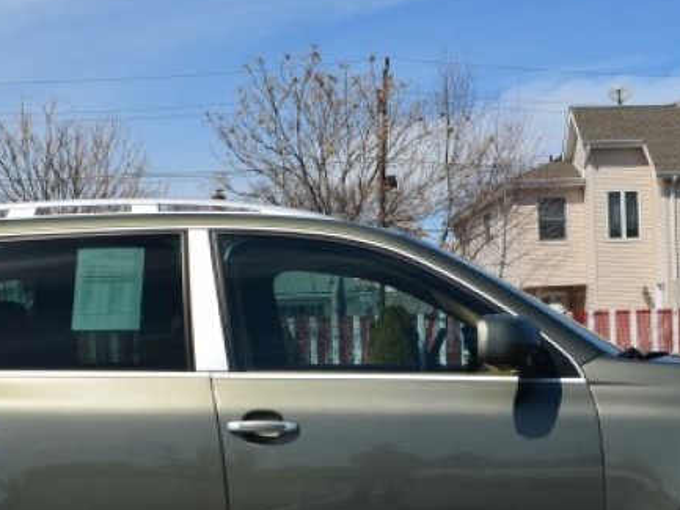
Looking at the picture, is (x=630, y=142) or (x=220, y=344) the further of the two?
(x=630, y=142)

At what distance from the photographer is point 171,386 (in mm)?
4754

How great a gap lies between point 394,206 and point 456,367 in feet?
81.2

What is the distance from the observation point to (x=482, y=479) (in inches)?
184

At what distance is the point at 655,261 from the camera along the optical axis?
3789 centimetres

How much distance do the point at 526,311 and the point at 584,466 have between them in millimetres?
602

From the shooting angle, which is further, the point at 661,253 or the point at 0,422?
the point at 661,253

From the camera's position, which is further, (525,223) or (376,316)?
(525,223)

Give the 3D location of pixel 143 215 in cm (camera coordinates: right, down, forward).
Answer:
(-70, -14, 511)

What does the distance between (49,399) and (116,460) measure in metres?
0.31

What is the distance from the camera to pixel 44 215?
517 centimetres

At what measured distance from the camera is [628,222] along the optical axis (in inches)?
1508

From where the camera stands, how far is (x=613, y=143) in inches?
1493

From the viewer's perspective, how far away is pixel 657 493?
15.4 feet

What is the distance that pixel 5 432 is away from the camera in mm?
4709

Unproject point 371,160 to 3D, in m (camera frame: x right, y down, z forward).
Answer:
(0.63, -1.91, 29.49)

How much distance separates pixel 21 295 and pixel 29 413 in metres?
0.46

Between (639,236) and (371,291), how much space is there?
34.1 meters

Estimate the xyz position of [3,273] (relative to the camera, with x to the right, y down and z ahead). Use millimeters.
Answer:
(-1180, 66, 5007)

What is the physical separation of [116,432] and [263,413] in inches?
19.3

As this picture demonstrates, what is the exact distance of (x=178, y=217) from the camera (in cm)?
509
